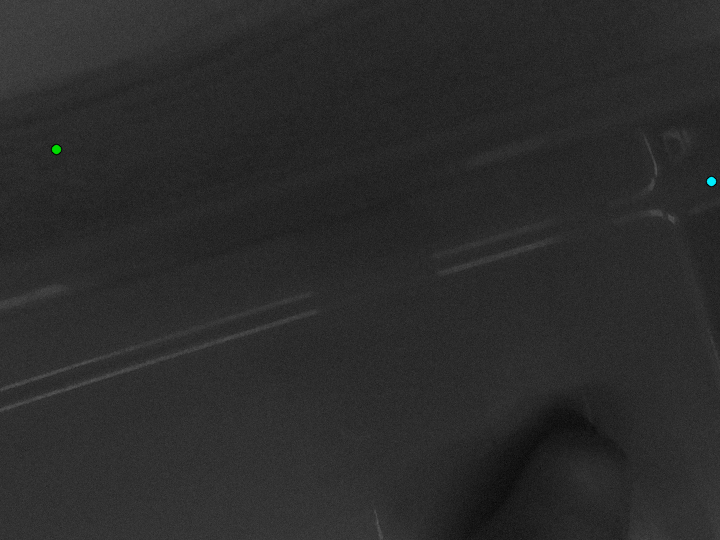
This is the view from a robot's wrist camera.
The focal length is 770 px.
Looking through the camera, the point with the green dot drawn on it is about 27.5 cm away.
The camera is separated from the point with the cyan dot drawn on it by 24.2 cm.
